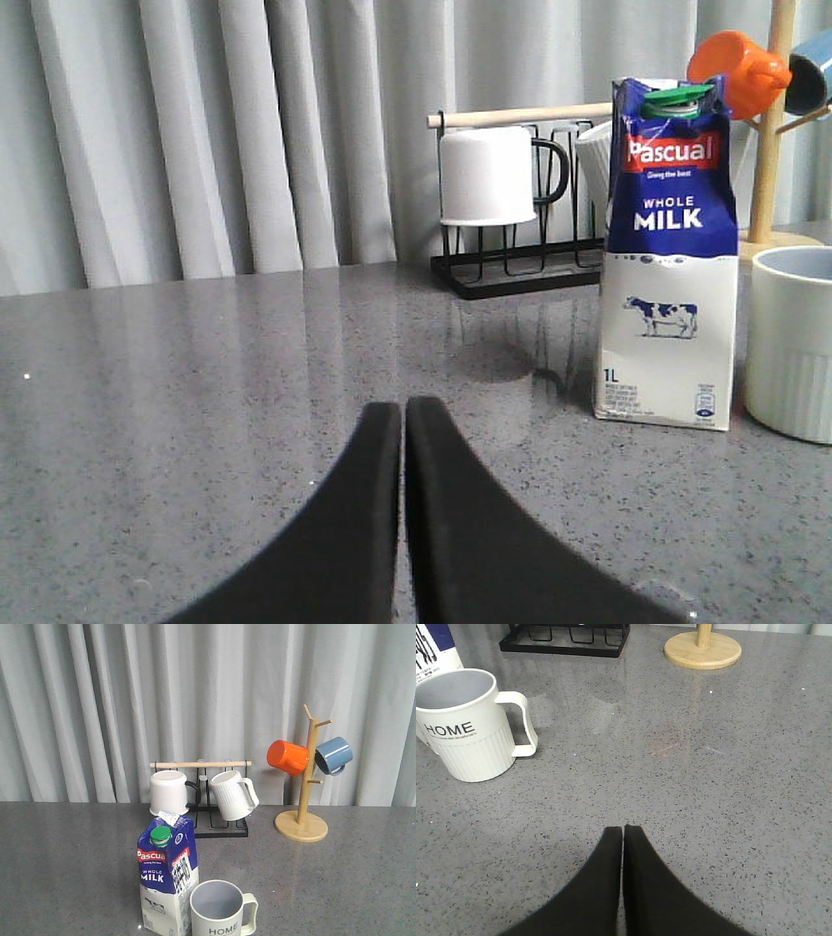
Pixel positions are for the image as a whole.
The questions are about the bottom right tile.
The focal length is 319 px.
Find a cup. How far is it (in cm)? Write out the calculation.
Position in the image: (470, 724)
Edges: (458, 669), (490, 780)
Size in pixels = sqrt((490 - 458)^2 + (780 - 669)^2) = 116 px
True size ≈ 12.1 cm
Distance = focal length * true size / size in pixels = 319 * 12.1 / 116 = 33.3 cm
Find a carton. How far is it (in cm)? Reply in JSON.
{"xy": [435, 650], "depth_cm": 34.0}
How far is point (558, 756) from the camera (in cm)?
38.6
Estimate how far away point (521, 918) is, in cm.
25.1
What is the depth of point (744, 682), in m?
0.499
